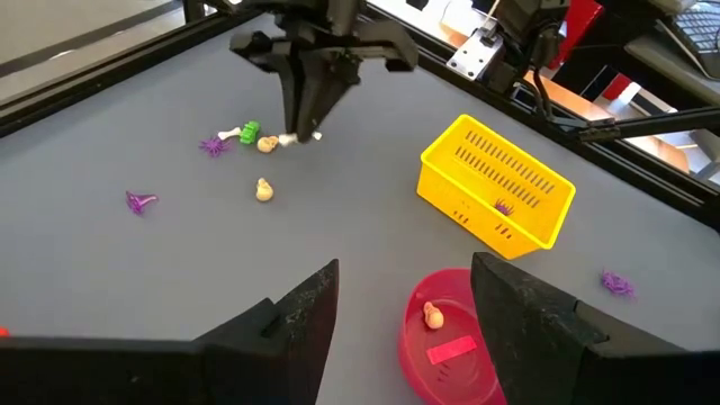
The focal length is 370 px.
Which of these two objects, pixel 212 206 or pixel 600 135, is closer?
pixel 212 206

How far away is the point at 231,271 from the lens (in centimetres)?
31.1

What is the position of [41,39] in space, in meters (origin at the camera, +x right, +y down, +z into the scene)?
(-1.398, -0.723, 1.567)

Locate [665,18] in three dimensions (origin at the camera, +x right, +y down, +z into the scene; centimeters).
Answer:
(60.1, -37.4, 71.7)

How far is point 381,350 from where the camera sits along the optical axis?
0.304 meters

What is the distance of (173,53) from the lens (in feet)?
1.456

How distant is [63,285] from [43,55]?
181.4 centimetres

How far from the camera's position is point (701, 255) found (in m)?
0.478

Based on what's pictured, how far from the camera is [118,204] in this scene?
0.320 meters

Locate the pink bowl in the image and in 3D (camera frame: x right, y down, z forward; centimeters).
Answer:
(450, 349), at (7.6, 12.5, 31.7)

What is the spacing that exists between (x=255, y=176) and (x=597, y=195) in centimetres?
45.2

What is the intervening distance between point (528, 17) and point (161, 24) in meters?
1.976

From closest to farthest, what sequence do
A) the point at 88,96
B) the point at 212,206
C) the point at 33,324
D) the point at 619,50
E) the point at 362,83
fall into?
1. the point at 33,324
2. the point at 212,206
3. the point at 88,96
4. the point at 362,83
5. the point at 619,50

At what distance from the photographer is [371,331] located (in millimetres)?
312

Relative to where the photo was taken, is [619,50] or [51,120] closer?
[51,120]

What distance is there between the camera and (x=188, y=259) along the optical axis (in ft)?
1.010

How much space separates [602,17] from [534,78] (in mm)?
382

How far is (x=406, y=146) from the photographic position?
1.502 ft
